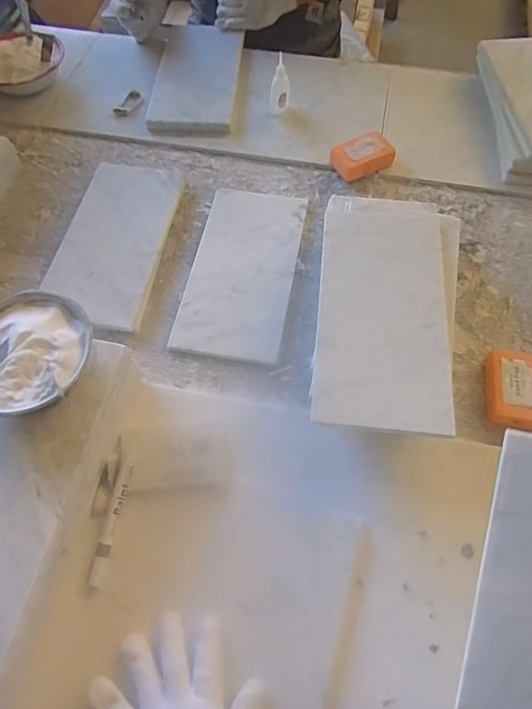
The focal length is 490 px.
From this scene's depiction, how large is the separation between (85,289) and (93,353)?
17.8 cm

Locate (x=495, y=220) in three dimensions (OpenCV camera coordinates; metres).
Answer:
(0.365, -0.214, 0.772)

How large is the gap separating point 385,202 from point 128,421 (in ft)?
1.502

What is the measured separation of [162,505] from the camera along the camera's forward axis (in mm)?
548

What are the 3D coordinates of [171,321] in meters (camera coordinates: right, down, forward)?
(-0.133, -0.046, 0.678)

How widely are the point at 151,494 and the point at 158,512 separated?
22 millimetres

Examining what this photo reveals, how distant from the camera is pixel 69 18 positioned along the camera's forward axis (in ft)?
6.119

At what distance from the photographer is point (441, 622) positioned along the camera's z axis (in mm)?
506

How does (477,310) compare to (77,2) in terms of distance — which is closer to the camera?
(477,310)

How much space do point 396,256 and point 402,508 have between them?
30.7 cm

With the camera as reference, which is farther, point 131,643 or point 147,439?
point 147,439

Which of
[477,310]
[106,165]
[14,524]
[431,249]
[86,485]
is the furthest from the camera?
[106,165]

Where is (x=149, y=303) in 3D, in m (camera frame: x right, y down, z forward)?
(-0.167, -0.074, 0.695)

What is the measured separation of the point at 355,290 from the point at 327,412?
6.42 inches

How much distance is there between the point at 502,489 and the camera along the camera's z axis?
1.294ft

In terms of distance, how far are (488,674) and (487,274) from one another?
1.743ft

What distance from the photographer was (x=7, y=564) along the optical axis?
1.523 ft

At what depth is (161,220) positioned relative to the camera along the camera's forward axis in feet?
2.481

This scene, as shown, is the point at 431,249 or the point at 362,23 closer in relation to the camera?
the point at 431,249

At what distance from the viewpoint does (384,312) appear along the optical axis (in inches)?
22.83

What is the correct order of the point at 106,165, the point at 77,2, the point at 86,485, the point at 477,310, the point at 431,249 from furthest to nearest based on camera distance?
the point at 77,2 → the point at 106,165 → the point at 477,310 → the point at 431,249 → the point at 86,485

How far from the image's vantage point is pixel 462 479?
56.5cm

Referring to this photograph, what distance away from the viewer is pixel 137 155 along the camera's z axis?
0.831 meters
